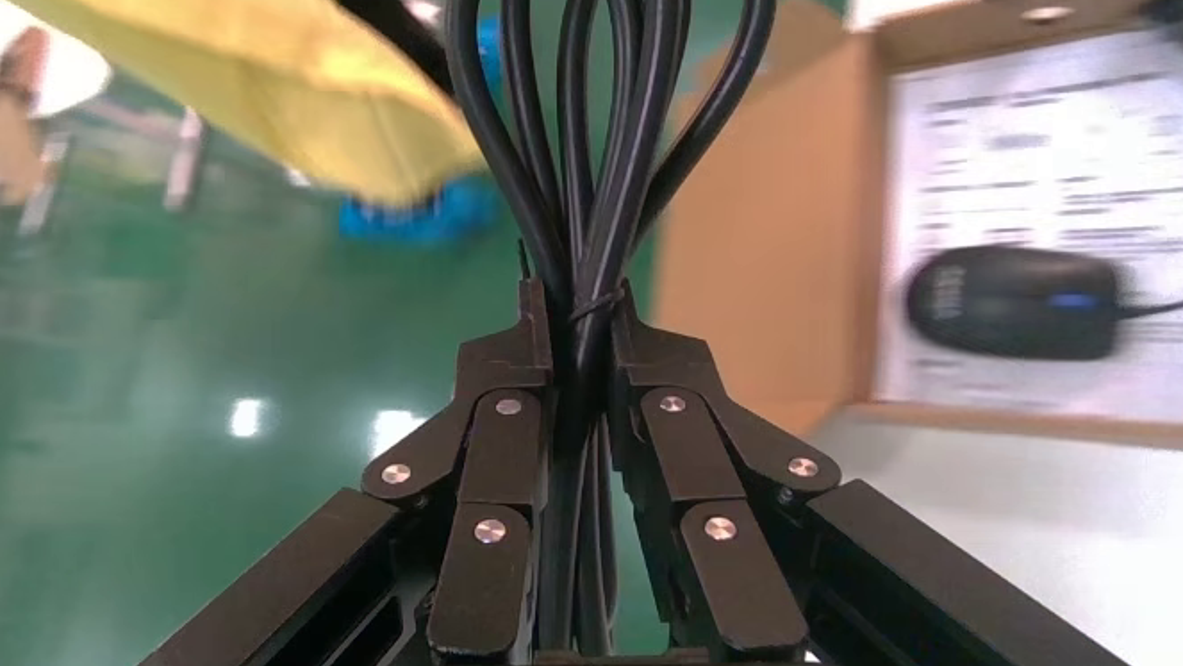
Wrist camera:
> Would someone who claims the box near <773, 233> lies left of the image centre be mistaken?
Yes
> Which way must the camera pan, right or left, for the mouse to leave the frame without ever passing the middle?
Left
